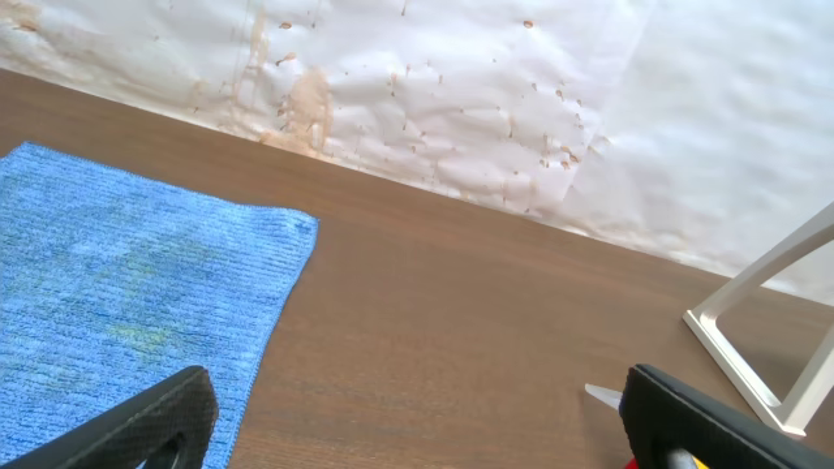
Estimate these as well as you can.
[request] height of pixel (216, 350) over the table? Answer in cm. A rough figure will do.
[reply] 0 cm
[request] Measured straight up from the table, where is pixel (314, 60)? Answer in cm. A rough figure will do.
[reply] 13 cm
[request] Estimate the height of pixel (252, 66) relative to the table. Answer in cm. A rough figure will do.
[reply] 10 cm
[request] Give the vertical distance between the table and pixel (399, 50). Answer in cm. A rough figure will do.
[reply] 17 cm
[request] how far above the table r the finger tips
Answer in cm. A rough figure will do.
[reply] 17 cm
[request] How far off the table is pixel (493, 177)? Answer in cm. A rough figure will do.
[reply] 4 cm
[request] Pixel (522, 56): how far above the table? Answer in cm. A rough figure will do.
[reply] 21 cm
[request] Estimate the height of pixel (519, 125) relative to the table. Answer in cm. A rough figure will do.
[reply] 13 cm
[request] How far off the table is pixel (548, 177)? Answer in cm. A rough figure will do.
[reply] 7 cm
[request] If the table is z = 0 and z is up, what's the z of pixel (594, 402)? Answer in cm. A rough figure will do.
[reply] 0 cm
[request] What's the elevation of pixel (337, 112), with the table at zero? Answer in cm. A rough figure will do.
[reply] 7 cm
